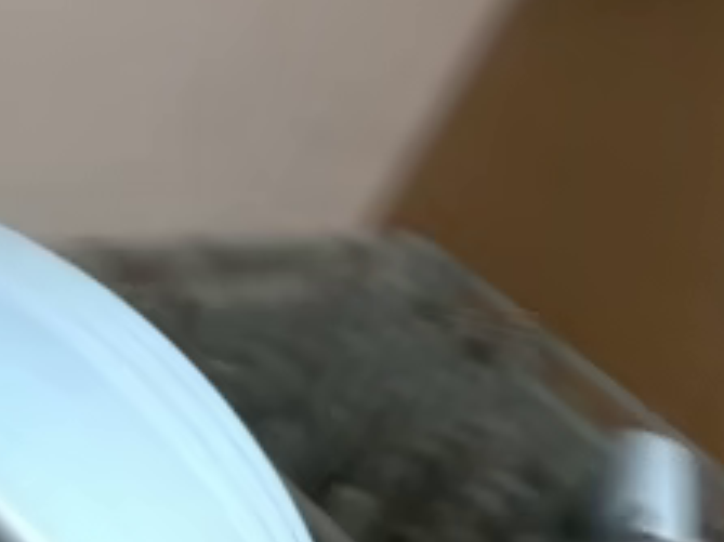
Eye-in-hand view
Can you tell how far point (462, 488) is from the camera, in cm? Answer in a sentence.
I'd estimate 75.9 cm.
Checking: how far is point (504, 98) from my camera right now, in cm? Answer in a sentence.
I'd estimate 114.9 cm.
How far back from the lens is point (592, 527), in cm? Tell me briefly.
Maybe 79.8 cm.
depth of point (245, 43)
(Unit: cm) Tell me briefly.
Somewhere near 83.0 cm.
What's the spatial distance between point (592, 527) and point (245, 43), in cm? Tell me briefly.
Around 45.9 cm.
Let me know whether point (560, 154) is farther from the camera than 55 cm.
yep
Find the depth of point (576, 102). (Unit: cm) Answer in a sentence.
I'd estimate 111.2 cm.
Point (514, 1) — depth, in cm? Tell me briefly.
Close to 114.5 cm.
